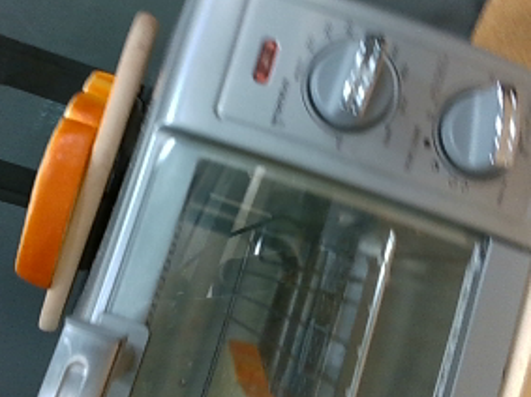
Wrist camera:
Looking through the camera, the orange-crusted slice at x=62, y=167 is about 28.5 cm away.
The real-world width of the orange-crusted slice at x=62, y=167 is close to 2.0 cm.
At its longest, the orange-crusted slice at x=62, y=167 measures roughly 8.9 cm.
